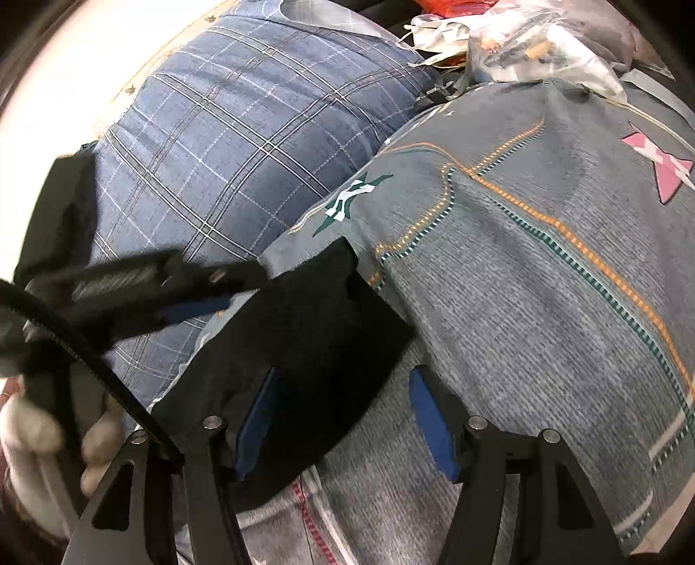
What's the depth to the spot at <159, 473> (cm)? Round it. 5 centimeters
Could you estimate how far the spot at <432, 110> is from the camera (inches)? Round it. 12 inches
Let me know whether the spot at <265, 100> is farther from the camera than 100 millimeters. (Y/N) Y
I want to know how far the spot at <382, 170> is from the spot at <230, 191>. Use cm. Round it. 24 centimeters
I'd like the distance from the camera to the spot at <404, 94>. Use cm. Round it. 35 centimeters
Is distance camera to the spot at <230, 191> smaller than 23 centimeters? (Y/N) N
